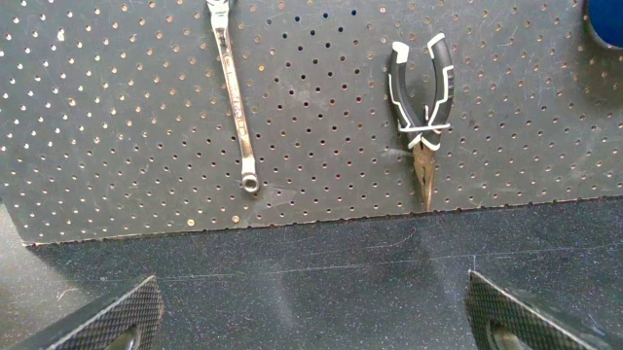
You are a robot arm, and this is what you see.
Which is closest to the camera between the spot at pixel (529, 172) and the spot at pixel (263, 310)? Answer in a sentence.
Measured from the camera, the closer of the spot at pixel (529, 172) and the spot at pixel (263, 310) is the spot at pixel (263, 310).
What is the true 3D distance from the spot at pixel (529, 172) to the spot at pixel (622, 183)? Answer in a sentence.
The actual distance between the spot at pixel (529, 172) and the spot at pixel (622, 183) is close to 99 millimetres.
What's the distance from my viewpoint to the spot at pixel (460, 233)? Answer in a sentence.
The spot at pixel (460, 233) lies at roughly 318 millimetres from the camera.
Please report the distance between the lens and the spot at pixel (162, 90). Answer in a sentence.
By my estimate, the spot at pixel (162, 90) is 310 millimetres from the camera.
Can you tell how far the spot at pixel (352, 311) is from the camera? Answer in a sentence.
The estimated depth of the spot at pixel (352, 311) from the camera is 255 millimetres.
